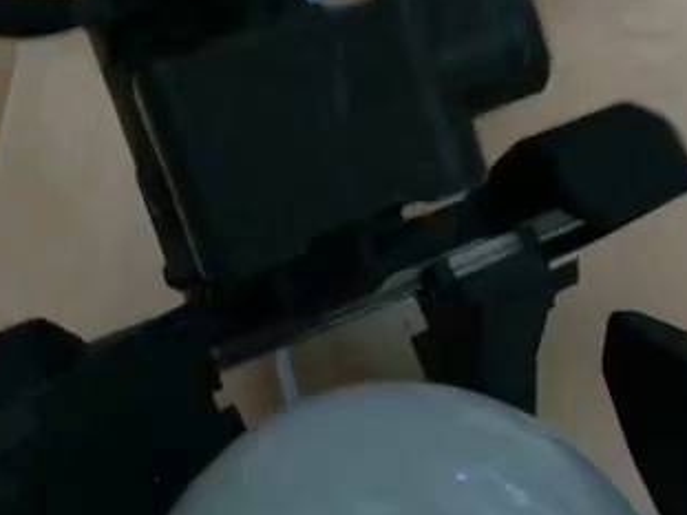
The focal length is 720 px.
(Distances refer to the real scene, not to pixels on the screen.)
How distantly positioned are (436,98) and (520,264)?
0.059 meters

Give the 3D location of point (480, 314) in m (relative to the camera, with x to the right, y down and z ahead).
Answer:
(0.029, 0.012, 0.154)

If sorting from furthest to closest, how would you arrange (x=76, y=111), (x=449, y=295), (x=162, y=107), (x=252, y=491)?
(x=76, y=111) > (x=449, y=295) > (x=162, y=107) > (x=252, y=491)

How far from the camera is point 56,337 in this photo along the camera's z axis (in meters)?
0.151

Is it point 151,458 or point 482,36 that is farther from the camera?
point 482,36

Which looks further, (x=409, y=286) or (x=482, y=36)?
(x=409, y=286)

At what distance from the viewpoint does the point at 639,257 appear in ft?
0.825

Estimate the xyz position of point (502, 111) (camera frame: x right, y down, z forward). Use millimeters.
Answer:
(63, -58, 286)

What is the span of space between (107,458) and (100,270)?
18.6cm

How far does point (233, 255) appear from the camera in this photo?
0.345 feet

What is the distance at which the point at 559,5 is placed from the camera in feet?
1.019

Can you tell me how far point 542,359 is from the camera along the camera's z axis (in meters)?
0.235

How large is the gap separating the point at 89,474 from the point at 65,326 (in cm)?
18.3

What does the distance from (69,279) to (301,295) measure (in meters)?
0.123

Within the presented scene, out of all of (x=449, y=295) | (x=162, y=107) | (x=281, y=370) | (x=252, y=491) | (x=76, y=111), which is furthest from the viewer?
(x=76, y=111)

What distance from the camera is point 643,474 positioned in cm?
9.8

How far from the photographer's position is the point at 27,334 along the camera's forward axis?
14.6cm

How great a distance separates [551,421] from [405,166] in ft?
0.476

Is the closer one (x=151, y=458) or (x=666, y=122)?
(x=151, y=458)

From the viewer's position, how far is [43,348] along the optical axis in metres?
0.146

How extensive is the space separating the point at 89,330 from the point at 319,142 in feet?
0.530

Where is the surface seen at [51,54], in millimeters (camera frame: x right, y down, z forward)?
(-124, -86, 300)

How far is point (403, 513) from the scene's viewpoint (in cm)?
6.8
